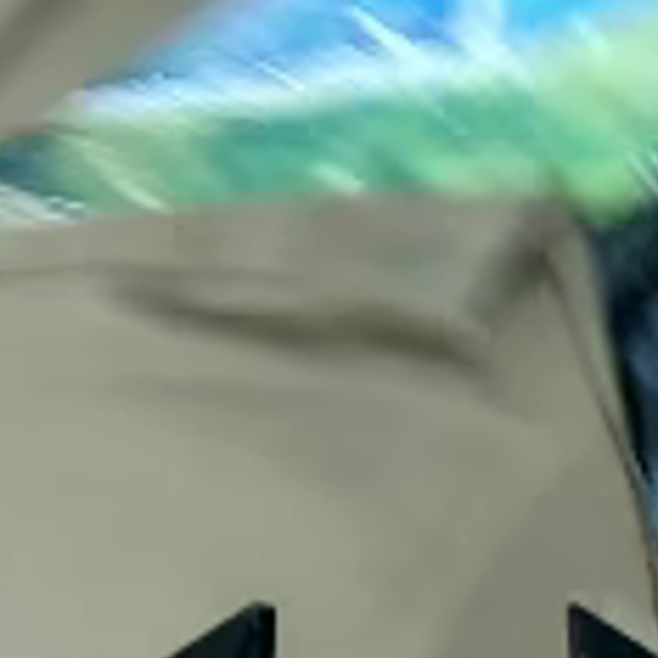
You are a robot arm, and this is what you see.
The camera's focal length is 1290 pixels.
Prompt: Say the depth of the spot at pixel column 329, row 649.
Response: 428 millimeters

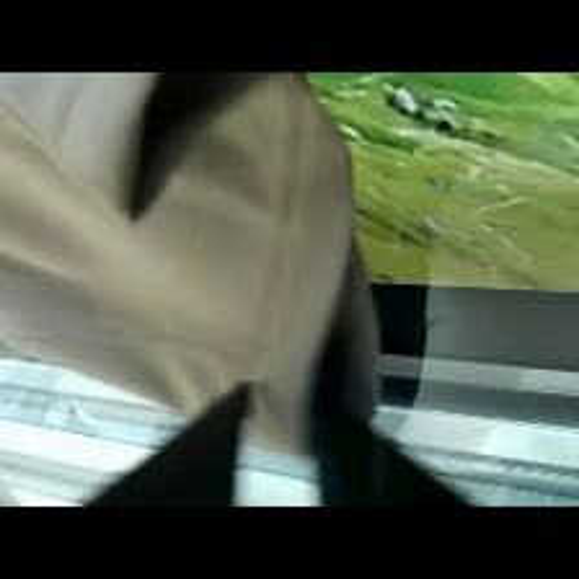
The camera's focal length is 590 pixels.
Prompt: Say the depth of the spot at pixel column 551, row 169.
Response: 180 millimeters

